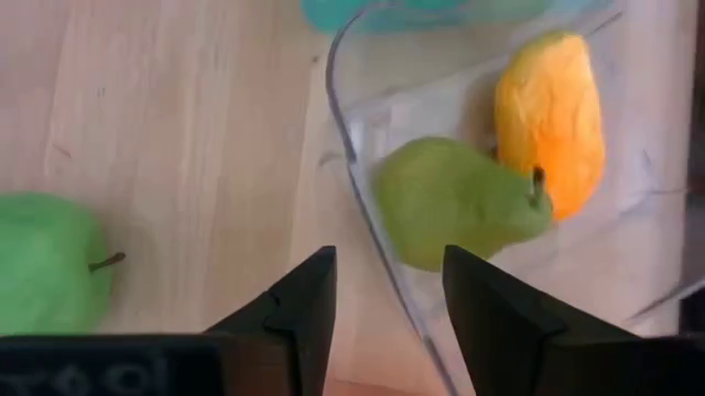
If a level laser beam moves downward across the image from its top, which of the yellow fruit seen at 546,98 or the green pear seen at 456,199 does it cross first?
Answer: the yellow fruit
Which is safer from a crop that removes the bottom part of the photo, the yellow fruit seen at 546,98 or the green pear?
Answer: the yellow fruit
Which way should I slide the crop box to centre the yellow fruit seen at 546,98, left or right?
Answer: right
